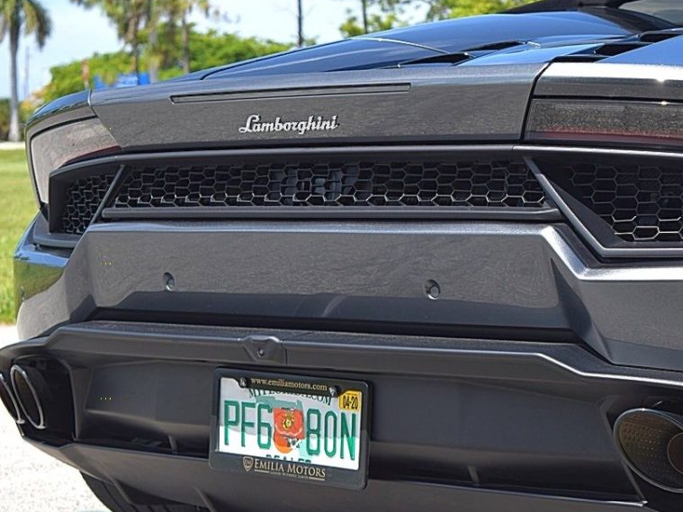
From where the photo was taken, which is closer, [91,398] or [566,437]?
[566,437]

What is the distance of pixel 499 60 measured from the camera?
2.58 metres

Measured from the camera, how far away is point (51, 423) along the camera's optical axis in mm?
3162

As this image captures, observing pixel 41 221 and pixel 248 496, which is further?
pixel 41 221

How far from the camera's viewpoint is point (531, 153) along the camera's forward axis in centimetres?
239

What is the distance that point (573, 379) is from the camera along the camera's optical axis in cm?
225

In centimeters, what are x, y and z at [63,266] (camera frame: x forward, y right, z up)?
(311, -70, -3)

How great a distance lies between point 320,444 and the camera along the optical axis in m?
2.65

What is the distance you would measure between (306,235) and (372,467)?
51 centimetres

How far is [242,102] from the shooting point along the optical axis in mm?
2759

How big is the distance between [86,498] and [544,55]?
2507 millimetres

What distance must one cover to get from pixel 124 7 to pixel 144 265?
59055 mm

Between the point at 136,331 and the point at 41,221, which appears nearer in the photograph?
the point at 136,331

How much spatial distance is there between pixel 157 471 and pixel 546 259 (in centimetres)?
118

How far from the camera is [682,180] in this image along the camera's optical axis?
228 centimetres

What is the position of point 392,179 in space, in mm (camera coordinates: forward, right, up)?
(2574, 108, 161)

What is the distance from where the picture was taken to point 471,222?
242 cm

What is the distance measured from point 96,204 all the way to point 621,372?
1540 mm

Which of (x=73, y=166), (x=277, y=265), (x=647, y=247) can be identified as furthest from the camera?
(x=73, y=166)

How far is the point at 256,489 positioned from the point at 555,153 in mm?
1061

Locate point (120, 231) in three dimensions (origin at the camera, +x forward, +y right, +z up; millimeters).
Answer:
(2906, -524, 57)

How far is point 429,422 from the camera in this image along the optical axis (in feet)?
8.14

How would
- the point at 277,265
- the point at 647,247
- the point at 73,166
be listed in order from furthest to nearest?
the point at 73,166
the point at 277,265
the point at 647,247
